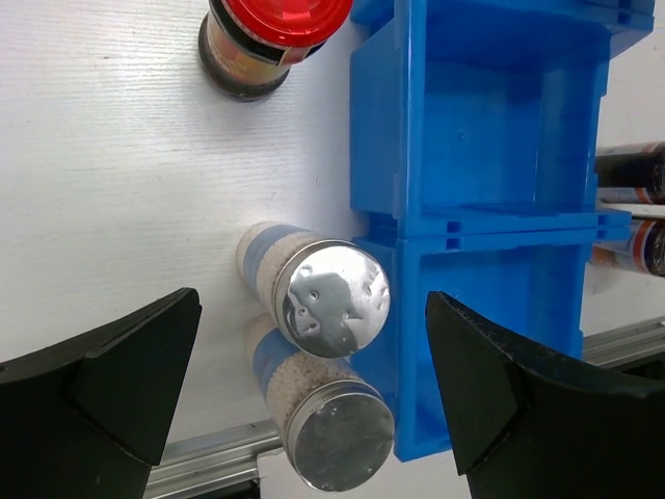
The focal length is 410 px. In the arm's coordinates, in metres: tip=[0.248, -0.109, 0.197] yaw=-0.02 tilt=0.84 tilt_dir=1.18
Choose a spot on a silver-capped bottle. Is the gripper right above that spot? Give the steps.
Silver-capped bottle: pixel (324, 290)
Spot straight below the gripper: (269, 273)
Gap right in the picture ~ 0.021 m
Gap up in the picture ~ -0.006 m
Picture right, in the arm's axes = (cos(yaw), sin(yaw)) = (cos(-0.02), sin(-0.02)) = (1.000, -0.020)
Picture up, in the arm's axes = (-sin(yaw), cos(yaw)) = (0.020, 1.000)
Move = gap right * picture right + gap up * picture up = 0.021 * (1.000, -0.020) + (-0.006) * (0.020, 1.000) = (0.021, -0.006) m
Goal = tip + move = (0.248, -0.109) + (0.021, -0.006) = (0.269, -0.115) m
Distance to move = sqrt(0.021**2 + (-0.006)**2) = 0.022 m
Lined up (within 0.02 m)? 0.022 >= 0.02, so no
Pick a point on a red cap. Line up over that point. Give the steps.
Red cap: pixel (287, 23)
Spot straight below the gripper: (269, 273)
Gap right in the picture ~ 0.007 m
Gap up in the picture ~ 0.115 m
Picture right, in the arm's axes = (cos(yaw), sin(yaw)) = (cos(-0.02), sin(-0.02)) = (1.000, -0.020)
Picture up, in the arm's axes = (-sin(yaw), cos(yaw)) = (0.020, 1.000)
Move = gap right * picture right + gap up * picture up = 0.007 * (1.000, -0.020) + 0.115 * (0.020, 1.000) = (0.009, 0.115) m
Goal = tip + move = (0.248, -0.109) + (0.009, 0.115) = (0.257, 0.006) m
Distance to move = sqrt(0.009**2 + 0.115**2) = 0.115 m
Lined up to begin with (within 0.02 m)? 0.115 >= 0.02, so no
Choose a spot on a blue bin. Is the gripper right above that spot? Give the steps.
Blue bin: pixel (476, 94)
Spot straight below the gripper: (269, 273)
Gap right in the picture ~ 0.224 m
Gap up in the picture ~ 0.137 m
Picture right, in the arm's axes = (cos(yaw), sin(yaw)) = (cos(-0.02), sin(-0.02)) = (1.000, -0.020)
Picture up, in the arm's axes = (-sin(yaw), cos(yaw)) = (0.020, 1.000)
Move = gap right * picture right + gap up * picture up = 0.224 * (1.000, -0.020) + 0.137 * (0.020, 1.000) = (0.227, 0.133) m
Goal = tip + move = (0.248, -0.109) + (0.227, 0.133) = (0.475, 0.024) m
Distance to move = sqrt(0.227**2 + 0.133**2) = 0.263 m
Lined up (within 0.02 m)? 0.263 >= 0.02, so no
